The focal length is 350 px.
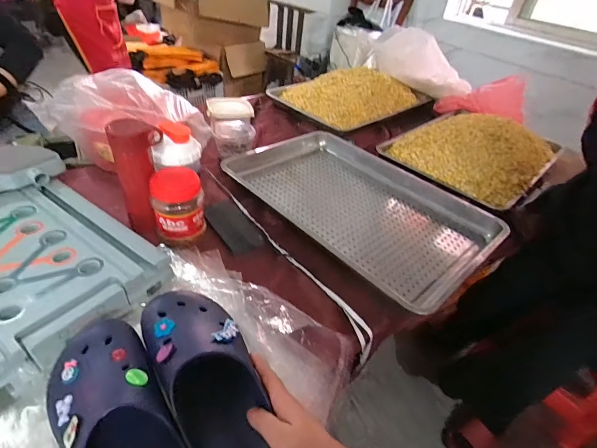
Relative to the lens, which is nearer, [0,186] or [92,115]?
[0,186]

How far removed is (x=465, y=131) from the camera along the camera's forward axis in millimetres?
1059

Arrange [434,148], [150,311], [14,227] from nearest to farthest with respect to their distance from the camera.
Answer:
[150,311], [14,227], [434,148]

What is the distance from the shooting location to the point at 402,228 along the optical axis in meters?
0.833

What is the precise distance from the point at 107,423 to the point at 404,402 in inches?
45.90

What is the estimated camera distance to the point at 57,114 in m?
0.797

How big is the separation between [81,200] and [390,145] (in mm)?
897

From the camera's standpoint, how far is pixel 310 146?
1.112 m

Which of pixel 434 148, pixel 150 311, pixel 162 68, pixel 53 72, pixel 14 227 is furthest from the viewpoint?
pixel 162 68

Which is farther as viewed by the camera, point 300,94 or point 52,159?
point 300,94

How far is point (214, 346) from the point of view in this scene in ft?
1.337

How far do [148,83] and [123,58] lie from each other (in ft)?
4.273

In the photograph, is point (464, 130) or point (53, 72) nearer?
point (464, 130)

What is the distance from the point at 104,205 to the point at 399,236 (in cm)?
68.7

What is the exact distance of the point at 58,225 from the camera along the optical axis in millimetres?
614

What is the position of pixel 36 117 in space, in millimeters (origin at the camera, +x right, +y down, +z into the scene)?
(-942, -382, 1248)

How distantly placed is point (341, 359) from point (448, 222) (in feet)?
1.875

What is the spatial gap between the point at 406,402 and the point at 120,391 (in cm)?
116.2

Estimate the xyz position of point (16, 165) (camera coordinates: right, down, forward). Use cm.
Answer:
(-55.6, -11.5, 68.5)

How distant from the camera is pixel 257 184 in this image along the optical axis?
35.82 inches

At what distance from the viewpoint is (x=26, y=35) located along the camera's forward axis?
3.470ft

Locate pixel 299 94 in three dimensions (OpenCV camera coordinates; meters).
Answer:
(0.003, -0.509, 1.367)

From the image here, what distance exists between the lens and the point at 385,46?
59.78 inches
